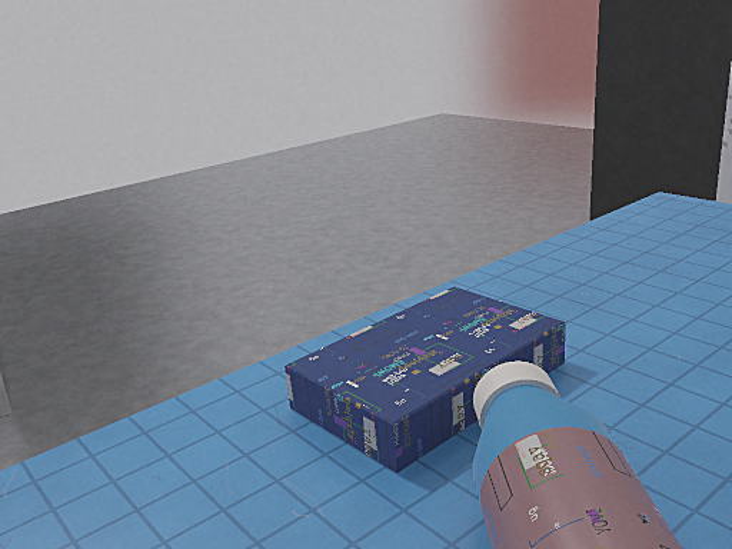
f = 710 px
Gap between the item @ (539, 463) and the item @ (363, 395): 12 millimetres
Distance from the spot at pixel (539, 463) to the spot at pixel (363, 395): 93 millimetres
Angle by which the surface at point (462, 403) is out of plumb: 0 degrees
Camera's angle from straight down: 68 degrees
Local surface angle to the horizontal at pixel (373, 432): 90 degrees
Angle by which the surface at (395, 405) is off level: 0 degrees
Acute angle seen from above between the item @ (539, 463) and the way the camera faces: 1 degree
